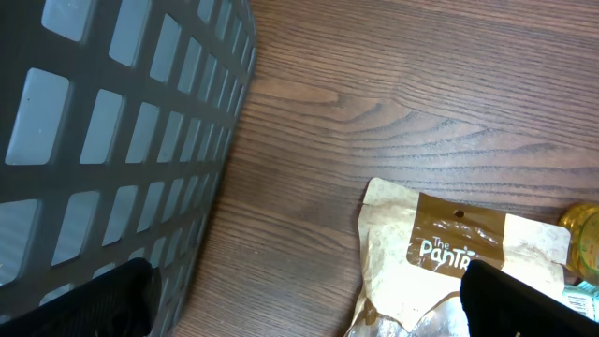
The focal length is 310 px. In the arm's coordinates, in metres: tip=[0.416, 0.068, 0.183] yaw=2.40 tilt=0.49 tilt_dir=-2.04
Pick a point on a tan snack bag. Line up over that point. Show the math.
Tan snack bag: at (425, 233)
Spot straight below the gripper: (328, 210)
Offset right in the image: about 0.079 m
Offset up in the image: about -0.013 m
Image right, in the arm's axes = (cos(yaw), sin(yaw)) = (cos(2.40), sin(2.40)) = (-0.737, 0.675)
Image up, in the arm's axes = (-sin(yaw), cos(yaw)) = (-0.675, -0.737)
Move = offset right * image right + offset up * image up = 0.079 * (-0.737, 0.675) + (-0.013) * (-0.675, -0.737) = (-0.049, 0.063) m
New position = tip + move = (0.416, 0.068) + (-0.049, 0.063) = (0.367, 0.131) m
Distance to move = sqrt((-0.049)^2 + 0.063^2) = 0.080 m
Lined up before moving (within 0.02 m)? 0.080 >= 0.02, so no
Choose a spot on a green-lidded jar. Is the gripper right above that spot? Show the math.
Green-lidded jar: at (578, 220)
Spot straight below the gripper: (328, 210)
Offset right in the image: about 0.194 m
Offset up in the image: about 0.000 m
Image right, in the arm's axes = (cos(yaw), sin(yaw)) = (cos(2.40), sin(2.40)) = (-0.737, 0.675)
Image up, in the arm's axes = (-sin(yaw), cos(yaw)) = (-0.675, -0.737)
Move = offset right * image right + offset up * image up = 0.194 * (-0.737, 0.675) + 0.000 * (-0.675, -0.737) = (-0.143, 0.131) m
New position = tip + move = (0.416, 0.068) + (-0.143, 0.131) = (0.273, 0.199) m
Distance to move = sqrt((-0.143)^2 + 0.131^2) = 0.194 m
Lined up (within 0.02 m)? 0.194 >= 0.02, so no
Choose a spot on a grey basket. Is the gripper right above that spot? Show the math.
Grey basket: at (125, 71)
Spot straight below the gripper: (328, 210)
Offset right in the image: about -0.066 m
Offset up in the image: about 0.069 m
Image right, in the arm's axes = (cos(yaw), sin(yaw)) = (cos(2.40), sin(2.40)) = (-0.737, 0.675)
Image up, in the arm's axes = (-sin(yaw), cos(yaw)) = (-0.675, -0.737)
Move = offset right * image right + offset up * image up = -0.066 * (-0.737, 0.675) + 0.069 * (-0.675, -0.737) = (0.002, -0.095) m
New position = tip + move = (0.416, 0.068) + (0.002, -0.095) = (0.418, -0.027) m
Distance to move = sqrt(0.002^2 + (-0.095)^2) = 0.095 m
Lined up (within 0.02 m)? 0.095 >= 0.02, so no
